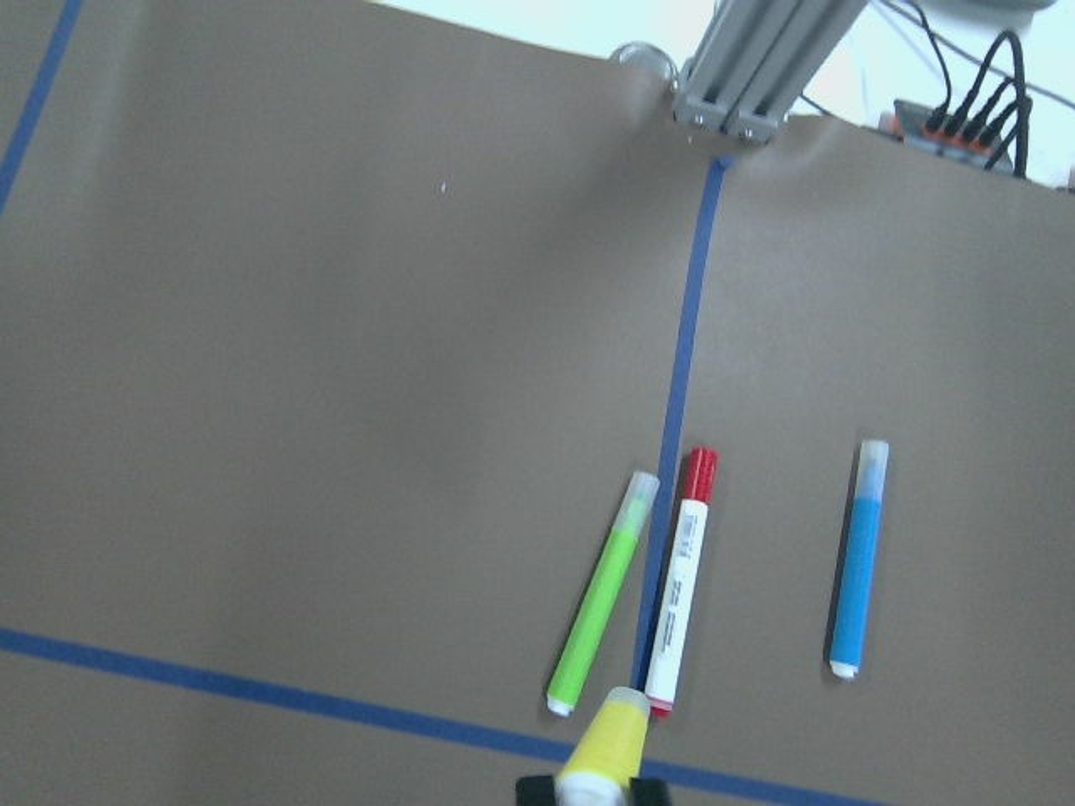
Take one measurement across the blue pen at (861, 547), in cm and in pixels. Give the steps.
Real size ≈ 13.6 cm
Endpoints: (843, 677), (876, 441)
Size in the image = √((876 - 843)² + (677 - 441)²) = 238 px
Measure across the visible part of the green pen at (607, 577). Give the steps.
Real size ≈ 13.7 cm
Endpoints: (555, 712), (649, 474)
Size in the image = √((649 - 555)² + (712 - 474)²) = 256 px
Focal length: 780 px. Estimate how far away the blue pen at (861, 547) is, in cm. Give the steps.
Distance from the camera = focal length × real size / size in the image = 780 × 13.6 / 238 = 44.6 cm
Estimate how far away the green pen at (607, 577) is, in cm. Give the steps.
Distance from the camera = focal length × real size / size in the image = 780 × 13.7 / 256 = 41.7 cm
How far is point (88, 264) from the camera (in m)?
0.432
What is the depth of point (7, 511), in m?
0.399
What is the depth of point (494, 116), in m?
0.486
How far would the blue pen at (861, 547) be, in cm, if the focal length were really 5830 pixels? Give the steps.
Distance from the camera = focal length × real size / size in the image = 5830 × 13.6 / 238 = 333.1 cm
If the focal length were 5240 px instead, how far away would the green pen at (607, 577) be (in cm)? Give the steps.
Distance from the camera = focal length × real size / size in the image = 5240 × 13.7 / 256 = 280.4 cm
